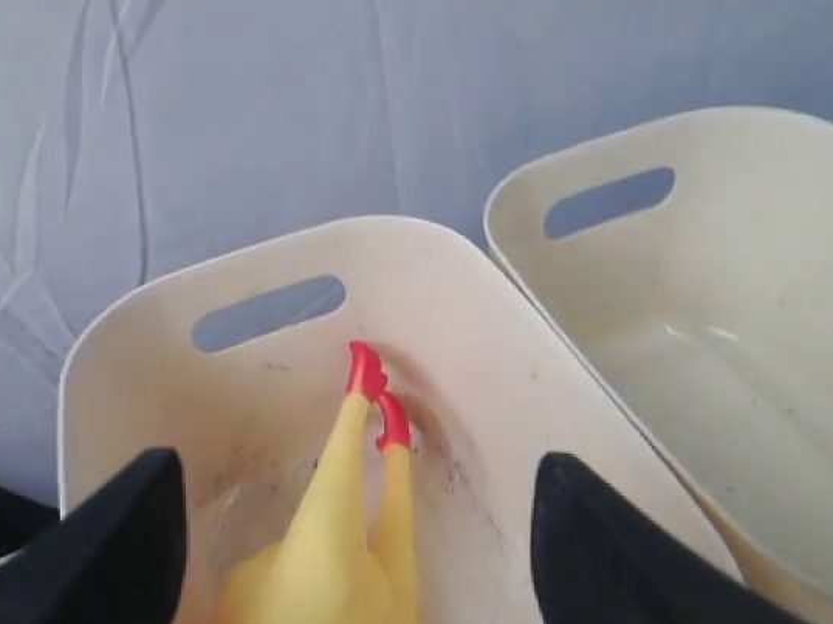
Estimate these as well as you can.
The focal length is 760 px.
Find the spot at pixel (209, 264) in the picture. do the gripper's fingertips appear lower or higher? Lower.
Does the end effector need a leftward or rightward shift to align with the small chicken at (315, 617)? Left.
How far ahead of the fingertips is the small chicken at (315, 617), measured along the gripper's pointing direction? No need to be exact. 4 in.
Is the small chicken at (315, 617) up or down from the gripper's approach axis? Down.
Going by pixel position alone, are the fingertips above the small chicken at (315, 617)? Yes.
